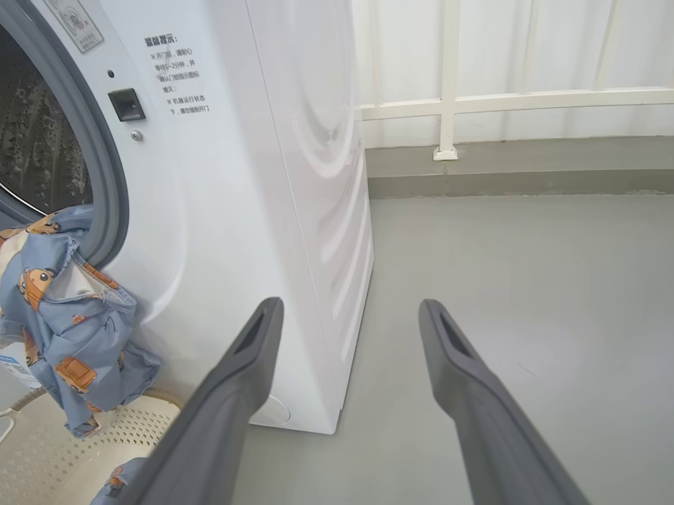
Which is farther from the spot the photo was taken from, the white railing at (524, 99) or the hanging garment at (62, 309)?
white railing
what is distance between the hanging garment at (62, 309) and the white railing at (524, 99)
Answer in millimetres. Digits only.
945
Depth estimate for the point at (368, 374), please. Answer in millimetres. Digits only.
512
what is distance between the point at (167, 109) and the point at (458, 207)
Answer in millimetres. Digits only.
744
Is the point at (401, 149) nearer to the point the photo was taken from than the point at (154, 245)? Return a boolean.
false
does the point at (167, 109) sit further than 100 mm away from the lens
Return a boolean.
true
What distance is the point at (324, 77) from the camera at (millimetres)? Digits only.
342
